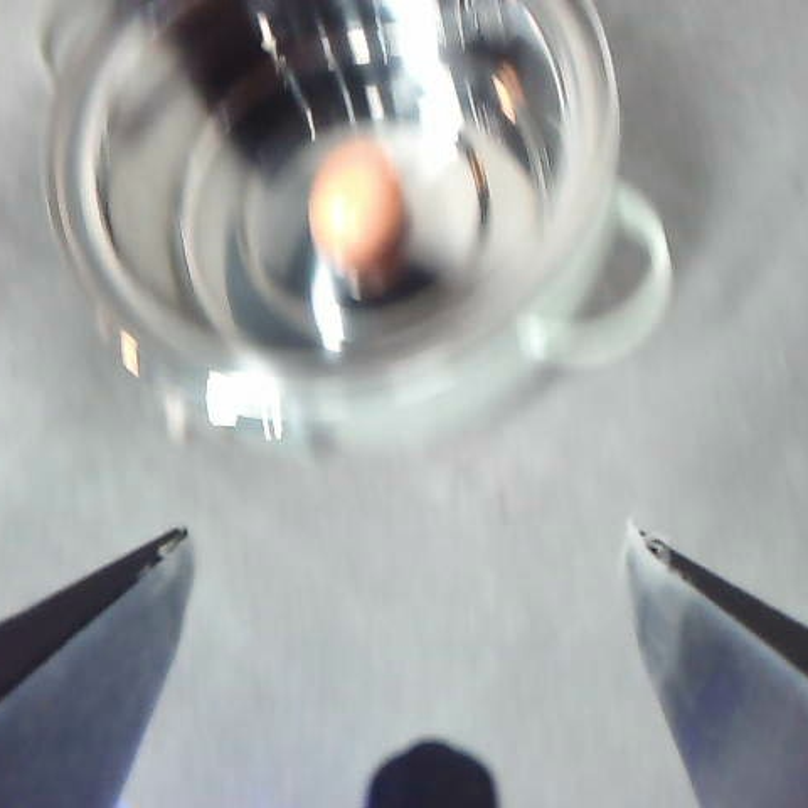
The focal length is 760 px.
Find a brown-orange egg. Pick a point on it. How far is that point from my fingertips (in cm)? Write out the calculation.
Where the fingertips would meet: pixel (421, 548), depth ≈ 13.4 cm
Brown-orange egg: pixel (354, 202), depth ≈ 37.5 cm
Ahead = object depth - fingertip depth = 37.5 - 13.4 = 24.1 cm
Right of the fingertips ≈ -3.4 cm
Down from the fingertips ≈ -12.4 cm
Distance = √(ahead² + right² + down²) = √(24.1² + (-3.4)² + (-12.4)²) = 27.3 cm
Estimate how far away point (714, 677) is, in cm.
10.4
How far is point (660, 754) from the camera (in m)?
0.370
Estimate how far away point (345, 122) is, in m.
0.394
